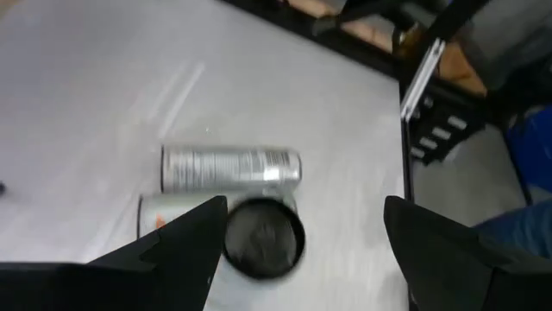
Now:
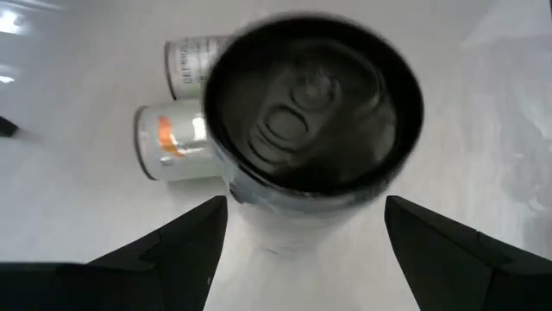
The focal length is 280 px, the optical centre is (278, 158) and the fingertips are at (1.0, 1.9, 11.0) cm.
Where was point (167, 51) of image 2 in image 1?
[163, 154]
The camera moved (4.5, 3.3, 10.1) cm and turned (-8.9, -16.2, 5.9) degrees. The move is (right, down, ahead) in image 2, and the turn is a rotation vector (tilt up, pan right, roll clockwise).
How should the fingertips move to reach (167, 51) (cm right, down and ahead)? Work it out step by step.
In image 1: (163, 154)
Lens distortion: small
Without the rotation = (163, 154) rotated by (8.9, 16.2, -5.9) degrees = (245, 119)
Parallax in x = 245 − 167 = 78 px
Pixels from centre = 245 − 278 = -33 px
Depth = (focal length × move right − pixels from centre × move ahead) / parallax = (280 × 4.5 − (-33) × 10.1) / 78 = (1260 − (-333.3)) / 78 = 1593.3 / 78 = 20.4 cm
Right of the camera = (x − centre x) × depth / focal length = (167 − 278) × 20.4 / 280 = -8.1 cm
Down from the camera = (y − centre y) × depth / focal length = (51 − 158) × 20.4 / 280 = -7.8 cm
From the fingertips = (right, down, depth) − fingertips = (-8.1, -7.8, 20.4) − (1.0, 1.9, 11.0) = (-9.1, -9.7, 9.4) cm
Would closing now pinch that exact spot? no
